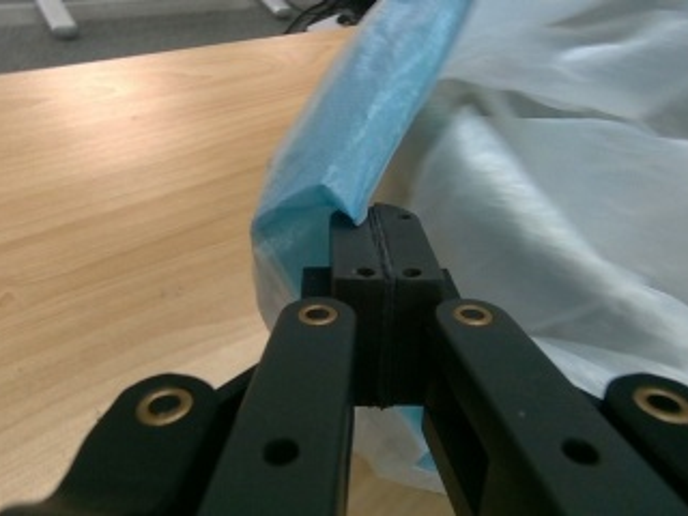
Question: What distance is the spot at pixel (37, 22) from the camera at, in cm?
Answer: Estimated at 137.5 centimeters.

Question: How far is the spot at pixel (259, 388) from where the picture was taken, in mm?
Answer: The spot at pixel (259, 388) sits about 61 millimeters away.

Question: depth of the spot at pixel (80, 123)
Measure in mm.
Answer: It's 352 millimeters away.

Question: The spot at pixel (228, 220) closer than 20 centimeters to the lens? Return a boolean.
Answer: False

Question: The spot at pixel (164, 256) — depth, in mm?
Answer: Its depth is about 303 millimeters.

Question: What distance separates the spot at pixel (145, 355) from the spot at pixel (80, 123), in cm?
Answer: I get 20.1 centimeters.

